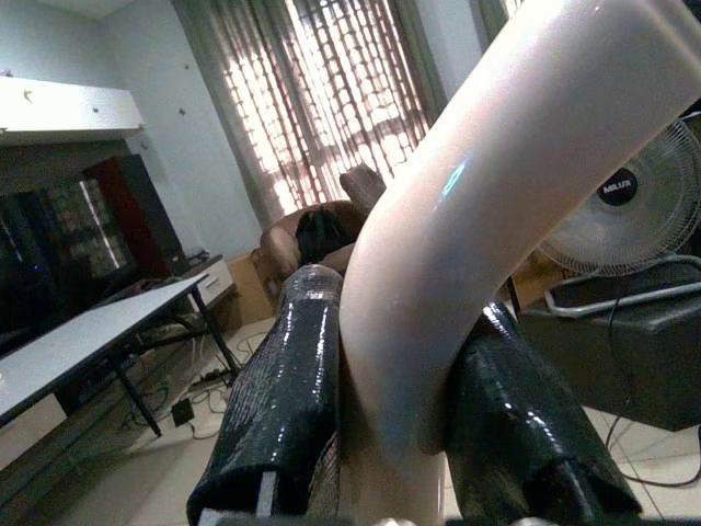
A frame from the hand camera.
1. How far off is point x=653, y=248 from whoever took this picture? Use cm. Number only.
107.3
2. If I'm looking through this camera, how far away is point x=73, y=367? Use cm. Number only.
106.4
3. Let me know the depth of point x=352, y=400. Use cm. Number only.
7.0
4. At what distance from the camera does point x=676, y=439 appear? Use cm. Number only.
102.0
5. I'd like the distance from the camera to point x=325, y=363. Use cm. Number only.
6.3
